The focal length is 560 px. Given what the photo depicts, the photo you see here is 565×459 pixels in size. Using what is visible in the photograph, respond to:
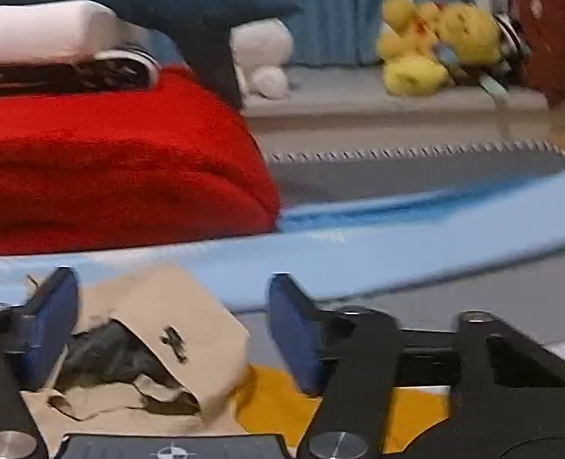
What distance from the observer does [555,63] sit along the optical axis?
51.49 inches

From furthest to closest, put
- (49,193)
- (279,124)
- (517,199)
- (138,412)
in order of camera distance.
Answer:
(279,124) → (517,199) → (49,193) → (138,412)

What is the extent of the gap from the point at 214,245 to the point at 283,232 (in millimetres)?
129

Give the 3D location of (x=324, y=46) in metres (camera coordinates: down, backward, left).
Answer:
(-0.638, -1.917, -0.163)

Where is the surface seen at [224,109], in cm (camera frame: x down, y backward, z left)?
(-20.3, -93.0, 9.7)

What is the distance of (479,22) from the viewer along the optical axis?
1.340 meters

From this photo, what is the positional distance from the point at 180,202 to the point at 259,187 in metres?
0.122

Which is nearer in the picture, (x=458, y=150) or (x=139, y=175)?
(x=139, y=175)

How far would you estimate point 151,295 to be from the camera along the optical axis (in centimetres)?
59.6

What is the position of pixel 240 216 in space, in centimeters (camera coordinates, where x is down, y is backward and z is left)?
(-1.9, -82.8, 6.1)

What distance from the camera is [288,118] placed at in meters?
1.296

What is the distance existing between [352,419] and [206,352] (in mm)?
475

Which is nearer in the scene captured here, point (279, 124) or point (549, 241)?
point (549, 241)

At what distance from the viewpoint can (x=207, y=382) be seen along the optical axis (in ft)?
1.652

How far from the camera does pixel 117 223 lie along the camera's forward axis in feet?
2.646

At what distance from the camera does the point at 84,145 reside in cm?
73.0

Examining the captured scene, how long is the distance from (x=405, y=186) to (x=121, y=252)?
1.955 feet

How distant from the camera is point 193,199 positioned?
798 mm

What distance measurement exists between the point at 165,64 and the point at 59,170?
34.5 cm

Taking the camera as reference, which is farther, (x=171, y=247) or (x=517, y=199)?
(x=517, y=199)

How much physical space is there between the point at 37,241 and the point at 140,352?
1.167 ft

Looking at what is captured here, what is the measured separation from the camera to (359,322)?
0.312 feet

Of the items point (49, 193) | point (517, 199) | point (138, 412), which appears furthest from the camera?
point (517, 199)
